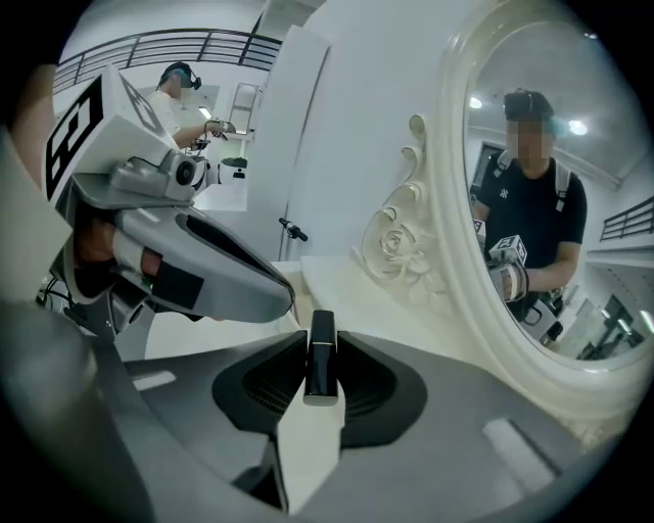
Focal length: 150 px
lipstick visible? yes
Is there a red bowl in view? no
